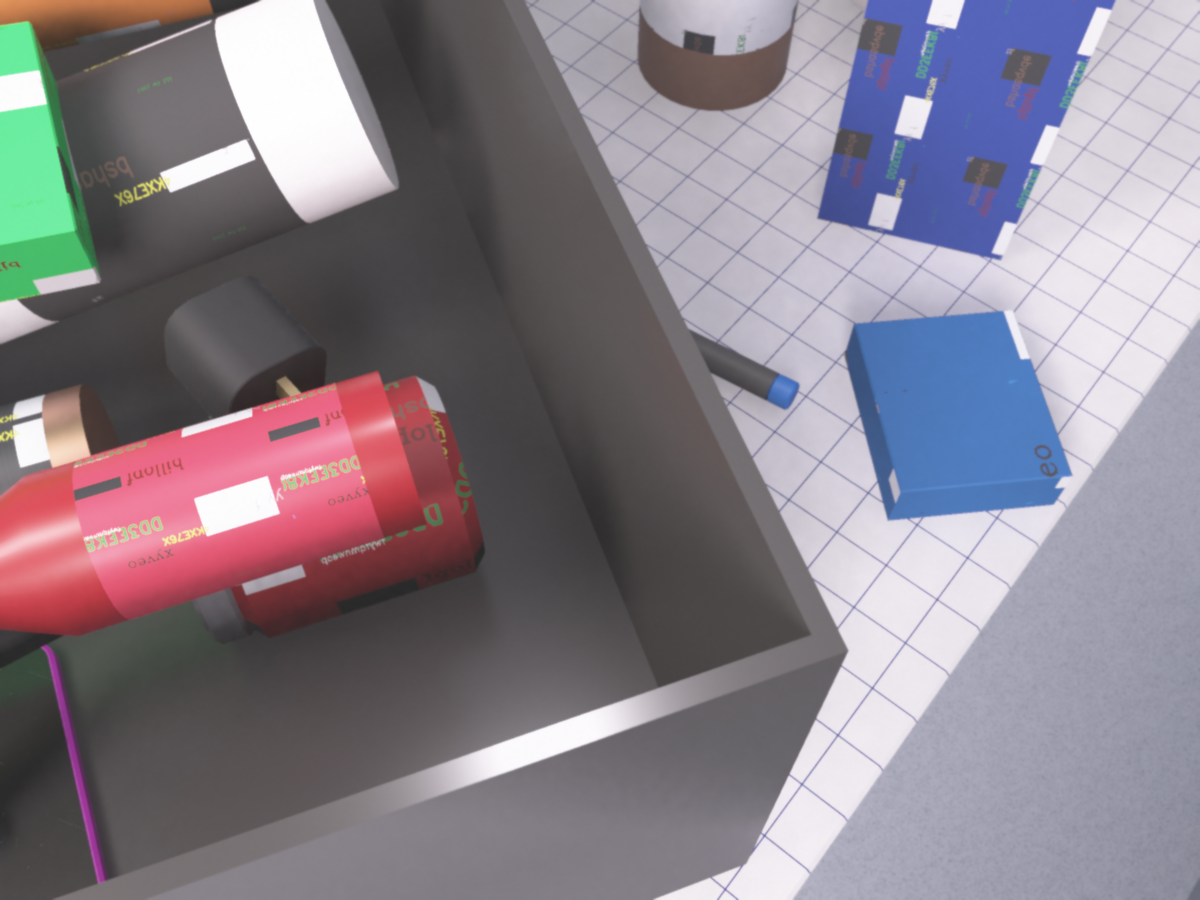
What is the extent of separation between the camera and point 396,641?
1.699 feet

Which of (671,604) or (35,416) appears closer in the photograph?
(671,604)

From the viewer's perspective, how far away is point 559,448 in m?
0.57

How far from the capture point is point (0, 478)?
1.582ft

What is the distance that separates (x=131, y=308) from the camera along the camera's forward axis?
610mm

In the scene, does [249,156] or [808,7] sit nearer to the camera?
[249,156]

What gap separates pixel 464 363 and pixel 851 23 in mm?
333

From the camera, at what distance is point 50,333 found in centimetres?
60.1

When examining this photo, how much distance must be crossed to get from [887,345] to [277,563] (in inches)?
12.07

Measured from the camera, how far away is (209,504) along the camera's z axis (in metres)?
0.39

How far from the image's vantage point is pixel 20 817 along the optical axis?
1.543 ft

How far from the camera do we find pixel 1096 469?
1.41m

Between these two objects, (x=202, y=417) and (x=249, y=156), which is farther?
(x=202, y=417)

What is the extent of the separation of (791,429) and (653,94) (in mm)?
235

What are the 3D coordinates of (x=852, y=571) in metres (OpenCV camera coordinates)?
(0.112, 0.054, 0.540)

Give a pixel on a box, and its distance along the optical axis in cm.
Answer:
(954, 415), 55.0 cm

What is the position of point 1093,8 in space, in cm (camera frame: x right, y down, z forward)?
(20.3, -18.2, 50.0)

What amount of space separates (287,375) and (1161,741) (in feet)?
3.59
